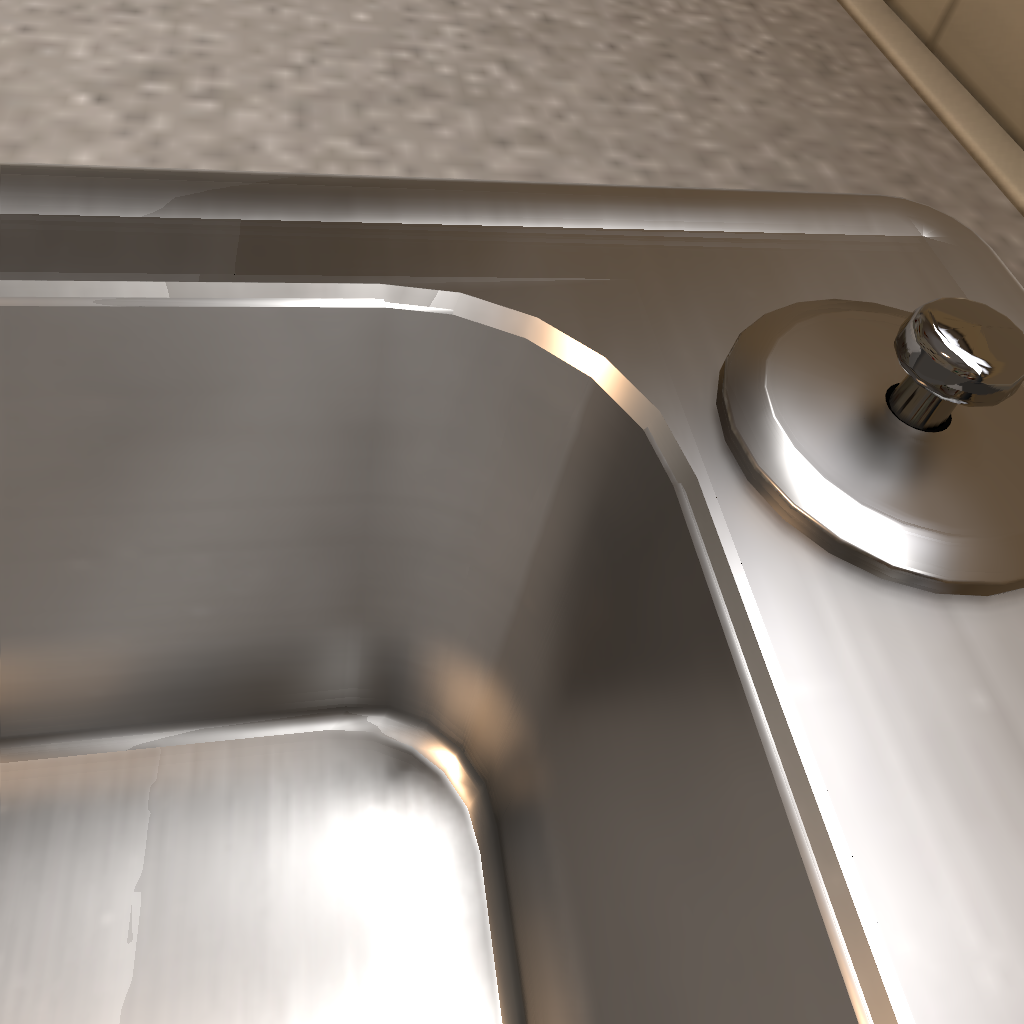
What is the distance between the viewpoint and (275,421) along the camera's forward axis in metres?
0.173

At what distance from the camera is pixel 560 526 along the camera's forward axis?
0.587ft

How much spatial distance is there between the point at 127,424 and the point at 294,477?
3.7 centimetres

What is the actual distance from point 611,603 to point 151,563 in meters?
0.117

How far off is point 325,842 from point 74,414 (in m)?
0.158

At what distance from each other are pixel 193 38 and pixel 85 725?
0.670ft

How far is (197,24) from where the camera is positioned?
8.16 inches

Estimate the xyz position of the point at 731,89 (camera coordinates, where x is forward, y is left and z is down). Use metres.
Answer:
(0.228, -0.062, -0.120)

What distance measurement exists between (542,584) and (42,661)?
0.479 ft

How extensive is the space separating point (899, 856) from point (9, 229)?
17.8 cm

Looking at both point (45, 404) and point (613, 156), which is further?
point (613, 156)

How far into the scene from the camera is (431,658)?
0.817ft

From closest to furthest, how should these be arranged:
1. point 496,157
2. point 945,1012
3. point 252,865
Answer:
point 945,1012
point 496,157
point 252,865

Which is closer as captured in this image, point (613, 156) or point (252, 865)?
point (613, 156)

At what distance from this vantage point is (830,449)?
13.4 centimetres

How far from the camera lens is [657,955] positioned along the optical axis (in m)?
0.146

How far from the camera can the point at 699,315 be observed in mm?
162

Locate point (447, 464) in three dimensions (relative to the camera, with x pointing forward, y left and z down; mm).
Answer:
(187, 15, -11)

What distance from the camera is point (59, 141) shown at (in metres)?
0.170

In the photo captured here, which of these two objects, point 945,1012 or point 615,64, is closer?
point 945,1012

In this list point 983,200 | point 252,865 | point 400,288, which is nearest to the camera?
point 400,288

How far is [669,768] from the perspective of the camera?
141 millimetres

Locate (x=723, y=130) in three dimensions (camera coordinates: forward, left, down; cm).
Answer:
(21.3, -5.6, -10.1)
